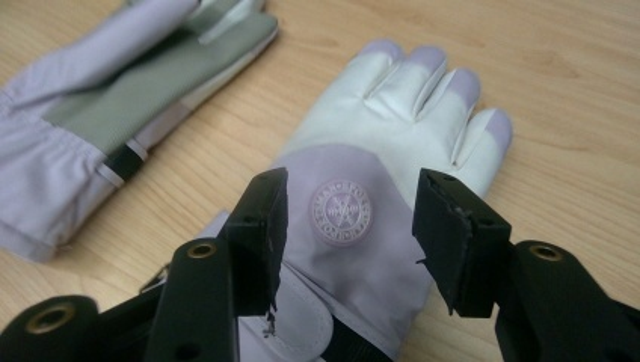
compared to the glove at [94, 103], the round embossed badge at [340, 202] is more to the right in this shot.
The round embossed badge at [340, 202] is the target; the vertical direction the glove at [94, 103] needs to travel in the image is down.
